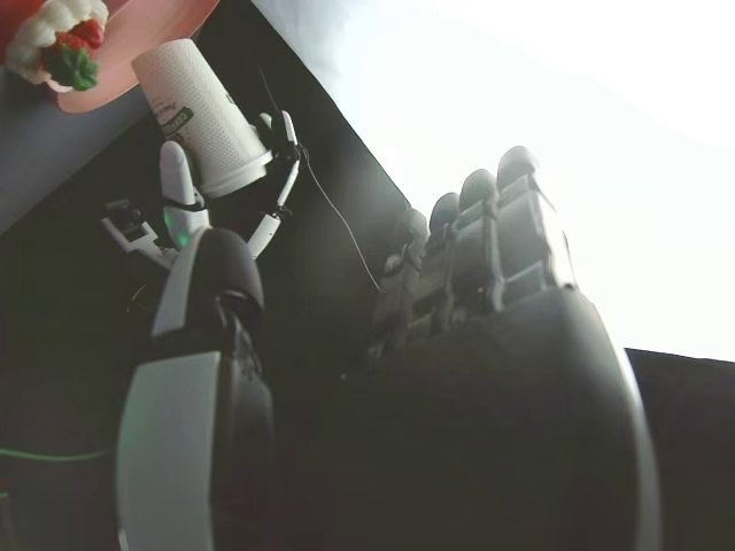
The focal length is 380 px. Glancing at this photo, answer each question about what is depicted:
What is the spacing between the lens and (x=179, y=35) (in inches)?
16.16
